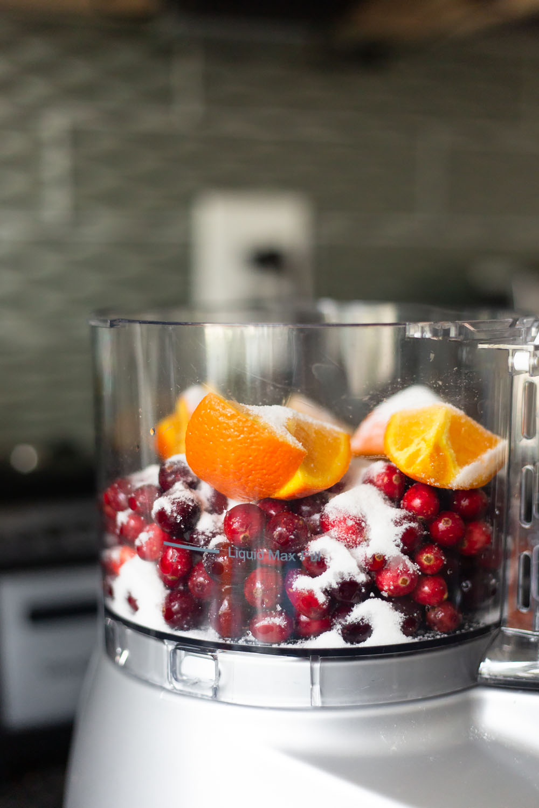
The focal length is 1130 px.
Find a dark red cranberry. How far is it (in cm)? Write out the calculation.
Position in the image: (228, 615)
Edges: (223, 587), (233, 639)
Size in pixels = √((233 - 223)² + (639 - 587)²) = 53 px
Physical size ≈ 2.1 cm
Depth = focal length · physical size / size in pixels = 1130 · 2.1 / 53 = 44.8 cm
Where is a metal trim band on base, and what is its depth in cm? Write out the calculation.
Position in the image: (292, 671)
Edges: (108, 655), (474, 678)
Size in pixels = √((474 - 108)² + (678 - 655)²) = 367 px
Physical size ≈ 14.9 cm
Depth = focal length · physical size / size in pixels = 1130 · 14.9 / 367 = 45.9 cm
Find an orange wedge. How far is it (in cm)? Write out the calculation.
Position in the image: (263, 450)
Edges: (185, 437), (348, 463)
Size in pixels = √((348 - 185)² + (463 - 437)²) = 165 px
Physical size ≈ 6.5 cm
Depth = focal length · physical size / size in pixels = 1130 · 6.5 / 165 = 44.5 cm
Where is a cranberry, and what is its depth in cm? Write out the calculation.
Position in the image: (177, 510)
Edges: (171, 535), (184, 488)
Size in pixels = √((184 - 171)² + (535 - 488)²) = 49 px
Physical size ≈ 2.0 cm
Depth = focal length · physical size / size in pixels = 1130 · 2.0 / 49 = 46.1 cm
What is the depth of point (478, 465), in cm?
46.3
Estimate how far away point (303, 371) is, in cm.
46.3
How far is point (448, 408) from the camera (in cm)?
45.8
